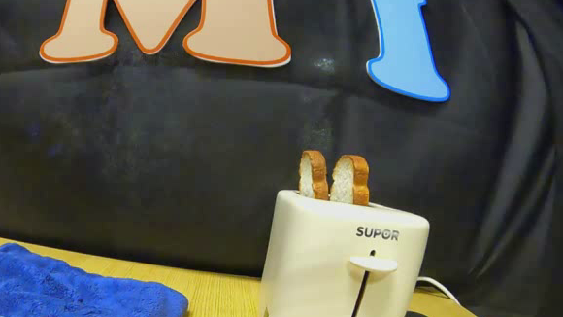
toaster position in the image: <343, 292>
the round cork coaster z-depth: no round cork coaster in this image
